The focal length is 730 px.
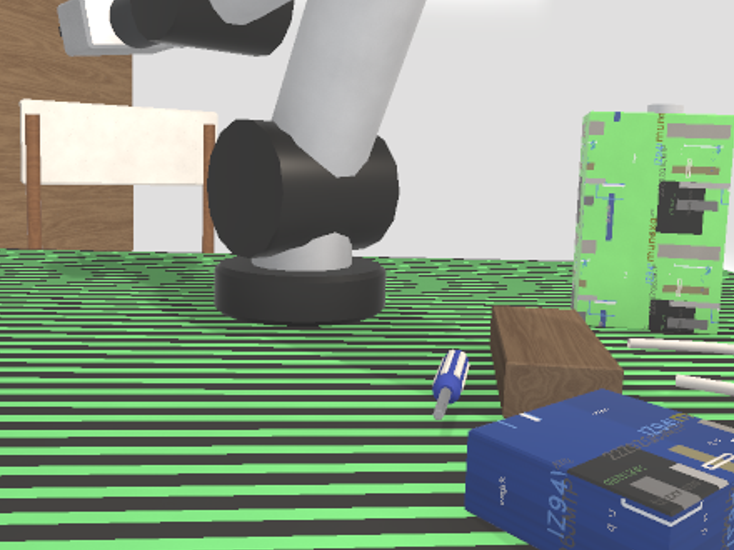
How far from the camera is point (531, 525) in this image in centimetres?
22.9

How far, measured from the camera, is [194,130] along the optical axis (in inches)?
68.31

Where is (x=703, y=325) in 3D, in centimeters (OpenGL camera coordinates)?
(24.1, -3.7, -51.8)

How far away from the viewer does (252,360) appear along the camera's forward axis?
1.397ft

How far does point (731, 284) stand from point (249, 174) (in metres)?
0.521

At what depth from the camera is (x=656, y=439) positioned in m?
0.242

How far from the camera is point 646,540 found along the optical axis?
198mm

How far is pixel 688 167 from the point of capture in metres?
0.504

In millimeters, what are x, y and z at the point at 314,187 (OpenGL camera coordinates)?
(-36, 60, -501)

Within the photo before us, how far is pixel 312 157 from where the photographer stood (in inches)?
19.83

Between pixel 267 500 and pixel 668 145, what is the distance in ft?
1.268

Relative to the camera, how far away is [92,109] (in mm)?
1608

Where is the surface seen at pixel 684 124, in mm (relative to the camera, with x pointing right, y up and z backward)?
(222, 106, -500)

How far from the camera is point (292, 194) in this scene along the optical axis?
1.605ft
